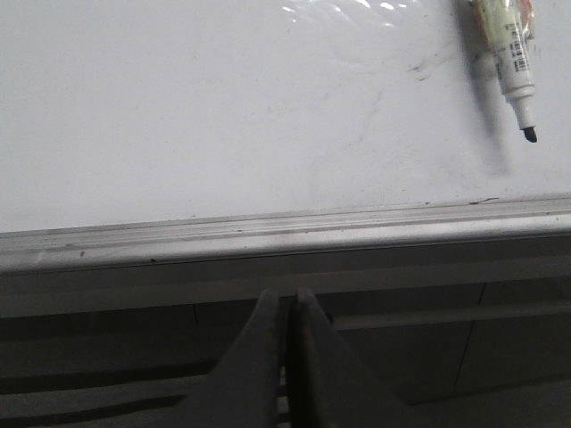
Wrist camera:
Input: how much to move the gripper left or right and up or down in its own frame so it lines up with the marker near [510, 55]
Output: right 11.2 cm, up 6.0 cm
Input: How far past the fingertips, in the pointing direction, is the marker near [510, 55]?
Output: approximately 12.9 cm
